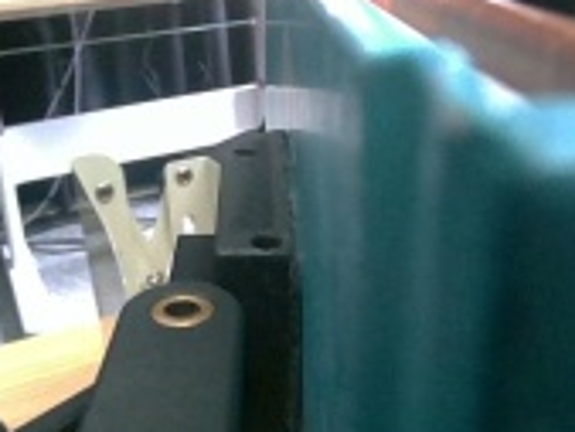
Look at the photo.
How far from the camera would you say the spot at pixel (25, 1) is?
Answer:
1.41 meters
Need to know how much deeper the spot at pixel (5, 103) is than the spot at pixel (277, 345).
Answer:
1.88 meters
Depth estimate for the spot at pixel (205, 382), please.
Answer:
0.07 meters
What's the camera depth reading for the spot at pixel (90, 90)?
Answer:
2.09 meters
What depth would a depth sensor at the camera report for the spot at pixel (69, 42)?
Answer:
2.01 meters
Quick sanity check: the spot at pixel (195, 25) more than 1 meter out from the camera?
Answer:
yes
